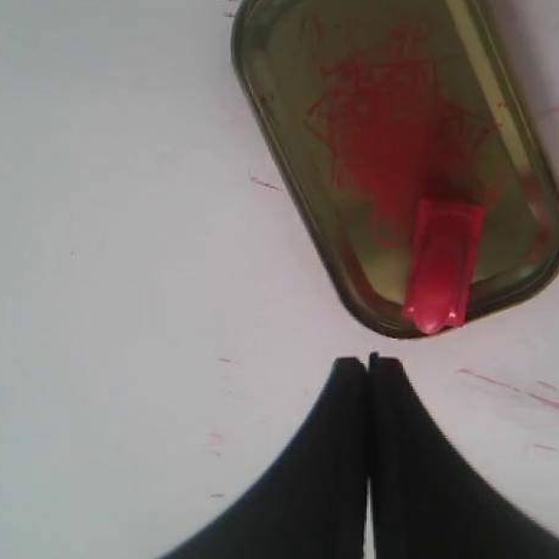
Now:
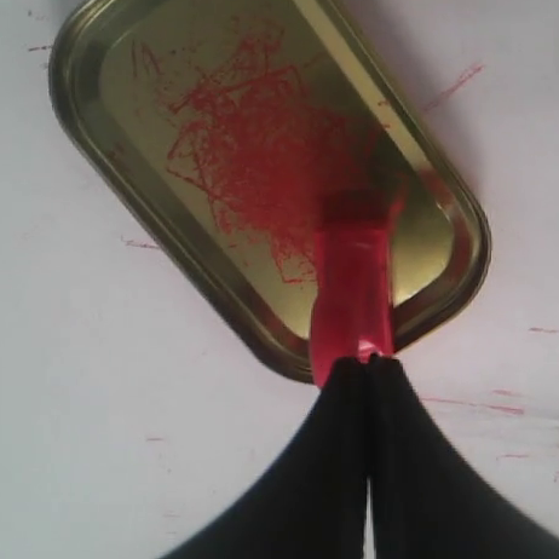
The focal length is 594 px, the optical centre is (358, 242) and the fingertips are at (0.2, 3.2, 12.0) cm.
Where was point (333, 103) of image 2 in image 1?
[459, 96]
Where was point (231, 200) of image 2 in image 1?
[351, 161]
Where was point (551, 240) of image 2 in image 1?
out of view
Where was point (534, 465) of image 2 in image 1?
out of view
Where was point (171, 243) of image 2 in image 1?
[293, 186]
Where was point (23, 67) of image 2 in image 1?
[208, 13]
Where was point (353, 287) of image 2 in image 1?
[447, 252]
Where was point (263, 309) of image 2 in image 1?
[353, 262]
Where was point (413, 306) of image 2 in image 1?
[485, 287]
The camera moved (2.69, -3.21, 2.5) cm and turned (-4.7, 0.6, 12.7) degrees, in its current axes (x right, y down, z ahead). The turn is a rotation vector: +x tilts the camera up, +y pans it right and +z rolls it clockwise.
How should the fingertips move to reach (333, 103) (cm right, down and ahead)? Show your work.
In image 1: (459, 96)
Lens distortion: small
Without the rotation = (459, 96) rotated by (4.7, -0.6, -12.7) degrees = (414, 25)
Disparity in x = 414 − 333 = 81 px
Pixels from centre = 414 − 358 = 56 px
Depth = (focal length × move right − pixels from centre × move ahead) / disparity = (594 × 2.69 − 56 × 2.5) / 81 = (1597.86 − 140) / 81 = 1457.86 / 81 = 18.0 cm
Right of the camera = (x − centre x) × depth / focal length = (333 − 358) × 18.0 / 594 = -0.8 cm
Down from the camera = (y − centre y) × depth / focal length = (103 − 242) × 18.0 / 594 = -4.2 cm
Offset = (right, down, depth) − fingertips = (-0.8, -4.2, 18.0) − (0.2, 3.2, 12.0) = (-1.0, -7.4, 6.0) cm
If I closed now, would that point be between the fingertips? no
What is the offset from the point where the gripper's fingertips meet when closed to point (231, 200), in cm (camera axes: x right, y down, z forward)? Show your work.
In image 1: (351, 161)
Lens distortion: small
Without the rotation = (351, 161) rotated by (4.7, -0.6, -12.7) degrees = (321, 115)
Disparity in x = 321 − 231 = 90 px
Pixels from centre = 321 − 358 = -37 px
Depth = (focal length × move right − pixels from centre × move ahead) / disparity = (594 × 2.69 − (-37) × 2.5) / 90 = (1597.86 − (-92.5)) / 90 = 1690.36 / 90 = 18.8 cm
Right of the camera = (x − centre x) × depth / focal length = (231 − 358) × 18.8 / 594 = -4.0 cm
Down from the camera = (y − centre y) × depth / focal length = (200 − 242) × 18.8 / 594 = -1.3 cm
Offset = (right, down, depth) − fingertips = (-4.0, -1.3, 18.8) − (0.2, 3.2, 12.0) = (-4.2, -4.5, 6.8) cm
If I closed now, would that point be between the fingertips? no
